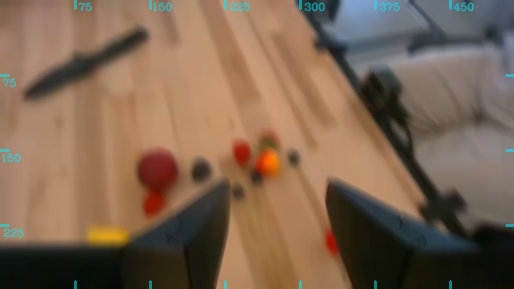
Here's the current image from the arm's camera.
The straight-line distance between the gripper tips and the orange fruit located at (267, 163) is 197 millimeters.
